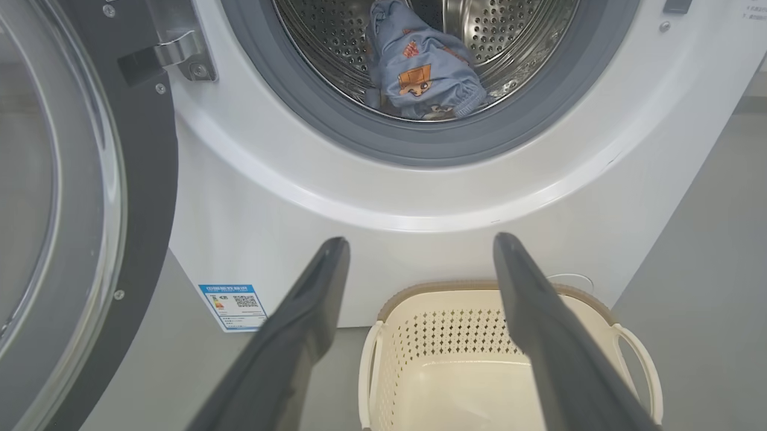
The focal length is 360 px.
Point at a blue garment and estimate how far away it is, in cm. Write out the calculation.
Location: (425, 79)
Edge pixels: (366, 35), (476, 107)
Apparent span = sqrt((476 - 366)**2 + (107 - 35)**2) = 131 px
Actual span ~ 14.5 cm
Distance from the camera = focal length * actual span / apparent span = 360 * 14.5 / 131 = 39.8 cm
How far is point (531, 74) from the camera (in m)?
0.358
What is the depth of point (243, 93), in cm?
29.8
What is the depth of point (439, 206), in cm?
39.4
